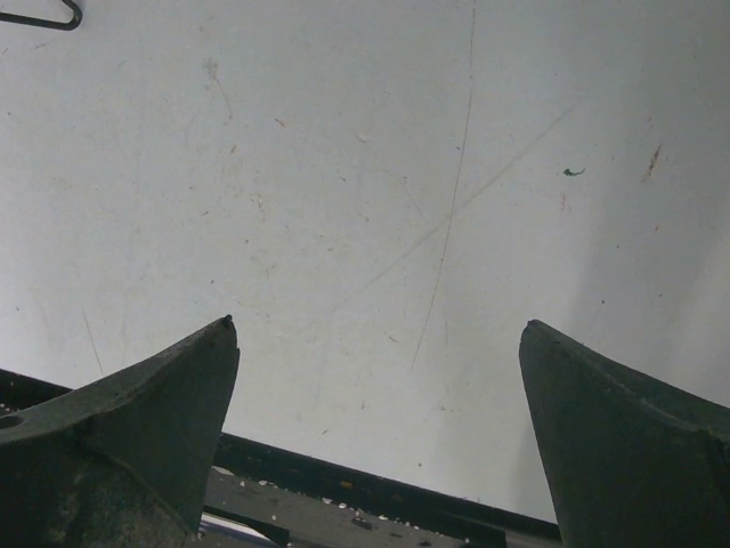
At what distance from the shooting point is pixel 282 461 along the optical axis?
0.396m

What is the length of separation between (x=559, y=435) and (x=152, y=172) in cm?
32.3

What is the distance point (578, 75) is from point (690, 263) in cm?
13.5

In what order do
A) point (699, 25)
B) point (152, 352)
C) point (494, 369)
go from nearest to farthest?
point (699, 25) → point (494, 369) → point (152, 352)

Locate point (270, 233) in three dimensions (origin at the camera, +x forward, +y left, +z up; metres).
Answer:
(0.344, 0.065, 0.028)

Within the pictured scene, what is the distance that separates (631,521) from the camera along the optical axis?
0.270 ft

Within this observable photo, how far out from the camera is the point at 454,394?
1.152ft

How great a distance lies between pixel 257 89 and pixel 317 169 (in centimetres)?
6.4

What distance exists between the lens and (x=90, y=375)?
404mm

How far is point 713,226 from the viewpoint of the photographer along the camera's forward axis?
290 millimetres

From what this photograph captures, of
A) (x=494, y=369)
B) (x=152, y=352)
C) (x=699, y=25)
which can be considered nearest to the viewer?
(x=699, y=25)

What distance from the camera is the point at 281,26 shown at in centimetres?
30.7

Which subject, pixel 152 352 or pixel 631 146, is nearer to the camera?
pixel 631 146

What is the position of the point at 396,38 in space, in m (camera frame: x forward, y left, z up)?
(0.297, -0.019, 0.143)

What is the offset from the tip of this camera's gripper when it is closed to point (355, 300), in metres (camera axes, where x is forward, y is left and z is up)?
(0.196, 0.010, -0.002)

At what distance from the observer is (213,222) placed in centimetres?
35.0

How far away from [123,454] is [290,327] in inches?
10.86

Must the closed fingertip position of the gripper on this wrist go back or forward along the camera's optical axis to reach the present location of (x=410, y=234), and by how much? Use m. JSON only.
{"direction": "forward", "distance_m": 0.177}

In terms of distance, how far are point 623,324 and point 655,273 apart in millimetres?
39

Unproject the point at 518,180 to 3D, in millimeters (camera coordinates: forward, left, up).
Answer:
(305, -96, 58)

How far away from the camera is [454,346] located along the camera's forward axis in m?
0.341

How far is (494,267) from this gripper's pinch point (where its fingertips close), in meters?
0.192

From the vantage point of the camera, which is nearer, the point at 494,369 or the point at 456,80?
the point at 456,80

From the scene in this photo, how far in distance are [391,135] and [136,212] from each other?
7.58 inches

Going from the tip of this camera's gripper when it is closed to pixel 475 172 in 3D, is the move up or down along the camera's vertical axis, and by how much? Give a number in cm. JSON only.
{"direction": "up", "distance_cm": 8.1}

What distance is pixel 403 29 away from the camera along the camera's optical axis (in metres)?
0.294

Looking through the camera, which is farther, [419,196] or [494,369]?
[494,369]
